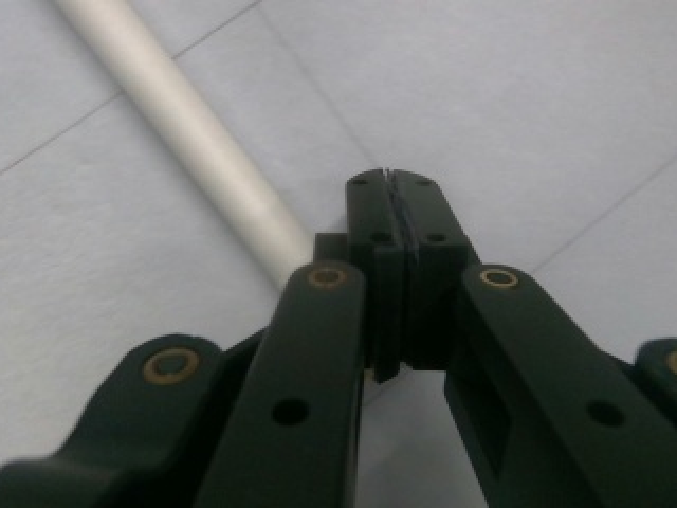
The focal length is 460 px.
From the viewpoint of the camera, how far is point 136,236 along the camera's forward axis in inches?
4.20

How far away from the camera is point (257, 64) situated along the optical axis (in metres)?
0.11

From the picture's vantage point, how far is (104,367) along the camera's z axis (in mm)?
105

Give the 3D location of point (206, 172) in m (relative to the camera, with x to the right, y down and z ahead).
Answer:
(-0.031, -0.019, 0.108)

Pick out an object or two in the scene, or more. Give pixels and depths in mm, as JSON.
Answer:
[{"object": "white pen", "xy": [193, 132], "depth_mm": 108}]

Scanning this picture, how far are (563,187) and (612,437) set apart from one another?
3.02 inches

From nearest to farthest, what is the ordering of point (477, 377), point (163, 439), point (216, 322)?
point (163, 439)
point (477, 377)
point (216, 322)

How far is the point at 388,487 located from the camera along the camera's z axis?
0.10 metres

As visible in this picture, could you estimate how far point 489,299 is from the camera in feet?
0.23

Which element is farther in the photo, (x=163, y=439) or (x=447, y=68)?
(x=447, y=68)

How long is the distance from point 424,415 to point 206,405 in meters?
0.06

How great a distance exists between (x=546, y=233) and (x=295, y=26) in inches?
3.11

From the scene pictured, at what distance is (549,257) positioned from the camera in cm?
10.9

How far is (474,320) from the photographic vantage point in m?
0.07

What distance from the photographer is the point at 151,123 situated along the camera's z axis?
10.8 centimetres

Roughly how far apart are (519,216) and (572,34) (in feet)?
0.16

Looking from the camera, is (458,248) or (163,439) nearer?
(163,439)

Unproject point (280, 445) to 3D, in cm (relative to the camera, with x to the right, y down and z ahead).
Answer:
(-0.6, 2.0, 4.8)
